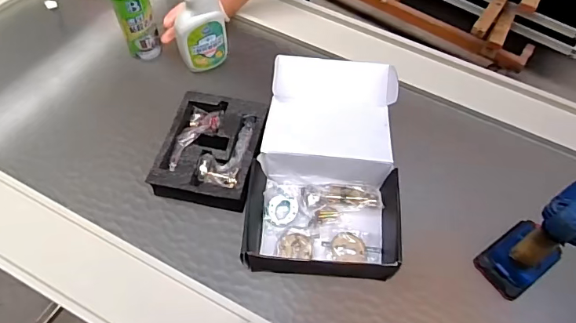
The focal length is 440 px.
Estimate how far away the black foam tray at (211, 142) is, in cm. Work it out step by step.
Endpoints: (221, 97), (195, 203)
Real size: about 18.3 cm
Size in the image = sqrt((221 - 195)^2 + (203 - 97)^2) = 109 px
Distance = focal length * real size / size in the image = 440 * 18.3 / 109 = 73.9 cm
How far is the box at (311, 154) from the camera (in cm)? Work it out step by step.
Endpoints: (321, 58), (321, 275)
Real size: about 36.2 cm
Size in the image = 275 - 58 = 217 px
Distance = focal length * real size / size in the image = 440 * 36.2 / 217 = 73.4 cm
